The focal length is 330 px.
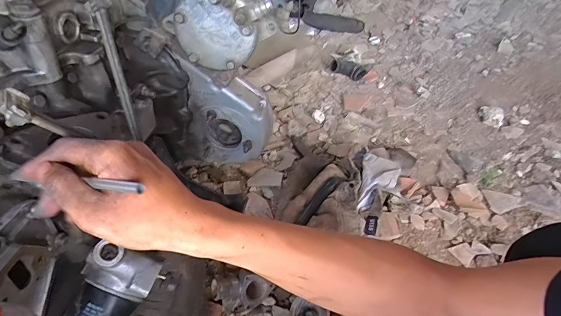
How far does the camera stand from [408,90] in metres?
1.077

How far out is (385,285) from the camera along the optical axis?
296 millimetres

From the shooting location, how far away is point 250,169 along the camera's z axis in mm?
894

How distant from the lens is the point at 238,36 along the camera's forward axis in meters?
0.441

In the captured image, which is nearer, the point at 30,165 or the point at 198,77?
the point at 30,165

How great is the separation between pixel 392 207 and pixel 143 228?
0.683 m

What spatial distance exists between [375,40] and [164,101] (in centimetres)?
98.4

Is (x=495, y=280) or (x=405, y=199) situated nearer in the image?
(x=495, y=280)

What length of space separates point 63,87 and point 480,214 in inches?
34.02

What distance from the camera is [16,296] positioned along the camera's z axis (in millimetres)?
305

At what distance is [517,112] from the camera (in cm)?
103.8

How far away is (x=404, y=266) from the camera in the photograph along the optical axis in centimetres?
30.2

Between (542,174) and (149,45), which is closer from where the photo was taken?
(149,45)

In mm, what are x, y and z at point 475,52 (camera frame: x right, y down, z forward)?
(714, -387, 1231)

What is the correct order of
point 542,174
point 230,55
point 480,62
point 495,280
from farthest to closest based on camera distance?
point 480,62, point 542,174, point 230,55, point 495,280

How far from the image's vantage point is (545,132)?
0.993 meters

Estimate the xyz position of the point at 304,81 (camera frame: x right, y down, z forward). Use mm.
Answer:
(82, -261, 1145)

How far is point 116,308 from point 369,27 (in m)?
1.304

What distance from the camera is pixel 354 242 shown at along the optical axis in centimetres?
30.6

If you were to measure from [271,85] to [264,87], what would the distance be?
25 millimetres

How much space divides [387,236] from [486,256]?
8.39 inches

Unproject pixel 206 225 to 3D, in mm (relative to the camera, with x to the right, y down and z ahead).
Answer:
(-56, 51, 253)

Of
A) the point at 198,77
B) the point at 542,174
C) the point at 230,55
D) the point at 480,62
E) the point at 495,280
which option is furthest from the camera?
the point at 480,62
